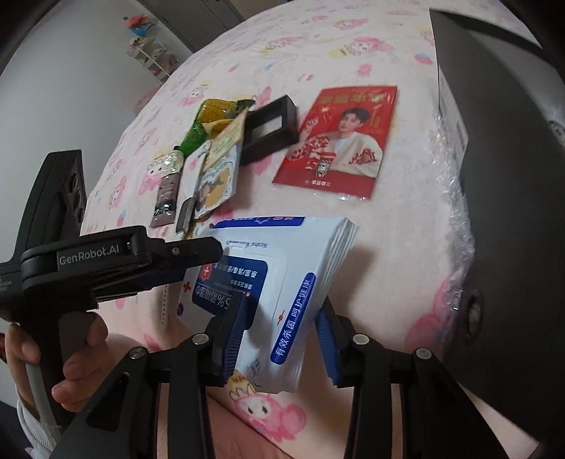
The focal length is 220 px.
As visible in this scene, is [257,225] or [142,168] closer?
[257,225]

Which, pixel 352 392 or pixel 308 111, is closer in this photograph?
pixel 352 392

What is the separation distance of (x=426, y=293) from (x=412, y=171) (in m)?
0.085

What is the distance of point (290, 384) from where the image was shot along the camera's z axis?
99mm

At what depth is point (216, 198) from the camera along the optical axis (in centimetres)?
20.5

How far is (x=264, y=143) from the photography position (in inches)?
7.69

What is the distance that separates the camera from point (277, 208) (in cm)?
17.6

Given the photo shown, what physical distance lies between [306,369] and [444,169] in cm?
17.3

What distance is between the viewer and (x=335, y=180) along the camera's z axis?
15.5 cm

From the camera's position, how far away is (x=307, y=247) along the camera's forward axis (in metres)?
0.112

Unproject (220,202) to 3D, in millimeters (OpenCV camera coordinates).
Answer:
(-55, -37, 196)

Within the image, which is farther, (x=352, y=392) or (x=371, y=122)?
(x=371, y=122)

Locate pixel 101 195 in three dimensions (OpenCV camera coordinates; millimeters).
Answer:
(-516, -133, 465)

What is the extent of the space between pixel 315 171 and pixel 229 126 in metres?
0.140

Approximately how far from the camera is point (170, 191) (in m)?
0.267

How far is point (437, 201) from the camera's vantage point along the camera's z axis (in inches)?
4.56

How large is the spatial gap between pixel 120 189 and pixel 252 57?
40.1cm
